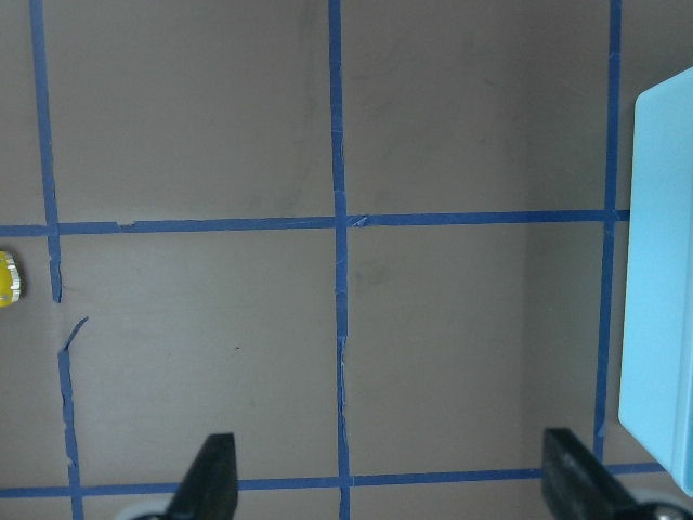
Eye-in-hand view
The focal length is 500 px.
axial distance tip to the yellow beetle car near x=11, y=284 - 26.3 centimeters
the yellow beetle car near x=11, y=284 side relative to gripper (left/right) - Left
